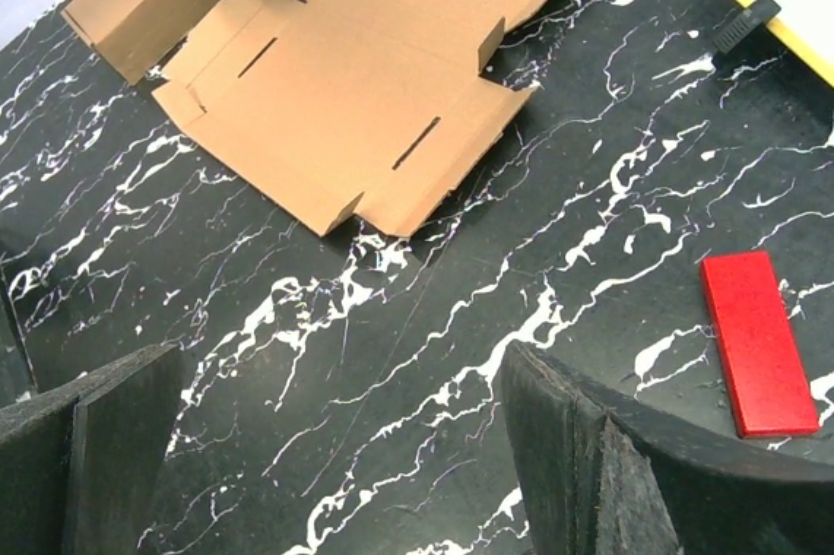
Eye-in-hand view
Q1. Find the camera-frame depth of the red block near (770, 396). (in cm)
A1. 25.0 centimeters

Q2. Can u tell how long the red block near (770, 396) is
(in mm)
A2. 86 millimeters

